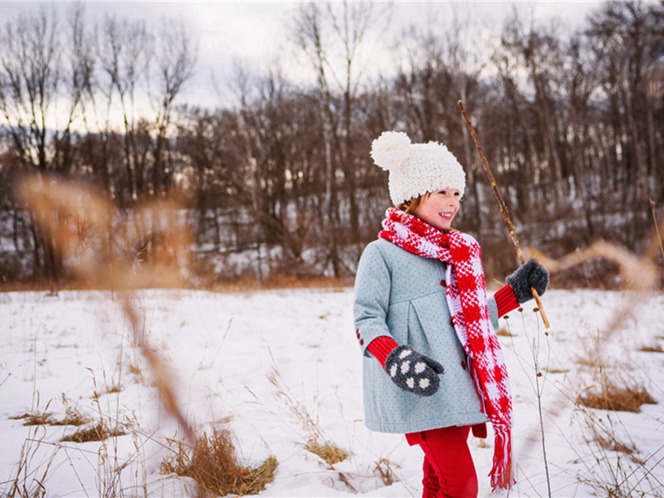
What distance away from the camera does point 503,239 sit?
51.3 feet

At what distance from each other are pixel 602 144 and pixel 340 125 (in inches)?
792

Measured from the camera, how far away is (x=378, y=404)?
5.31 feet

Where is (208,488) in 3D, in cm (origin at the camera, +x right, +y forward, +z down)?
(-63, 221, 123)

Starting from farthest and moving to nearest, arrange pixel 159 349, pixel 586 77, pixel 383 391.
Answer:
pixel 586 77
pixel 159 349
pixel 383 391

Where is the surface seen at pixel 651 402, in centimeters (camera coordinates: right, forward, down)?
(242, 327, 116)

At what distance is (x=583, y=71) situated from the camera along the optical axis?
21.5m

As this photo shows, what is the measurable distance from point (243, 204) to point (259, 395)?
1955cm

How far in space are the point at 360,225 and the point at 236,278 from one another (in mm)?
6437

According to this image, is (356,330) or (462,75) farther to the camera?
(462,75)

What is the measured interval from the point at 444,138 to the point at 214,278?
10748mm

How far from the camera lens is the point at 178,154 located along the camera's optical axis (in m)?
27.2

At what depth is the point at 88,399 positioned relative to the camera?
3.46 metres

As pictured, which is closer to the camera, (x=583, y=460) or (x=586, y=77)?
(x=583, y=460)

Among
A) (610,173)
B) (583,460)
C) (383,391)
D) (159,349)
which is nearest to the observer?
(383,391)

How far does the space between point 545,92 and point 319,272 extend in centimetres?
1601

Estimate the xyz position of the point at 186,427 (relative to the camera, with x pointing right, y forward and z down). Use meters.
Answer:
(-0.84, 2.49, 1.03)

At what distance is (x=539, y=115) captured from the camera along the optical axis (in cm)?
2336

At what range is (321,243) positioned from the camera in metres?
17.3

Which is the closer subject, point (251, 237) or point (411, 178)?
point (411, 178)

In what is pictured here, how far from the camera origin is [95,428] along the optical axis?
243cm

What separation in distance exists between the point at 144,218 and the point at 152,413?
12.8 meters

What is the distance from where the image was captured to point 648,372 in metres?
3.90
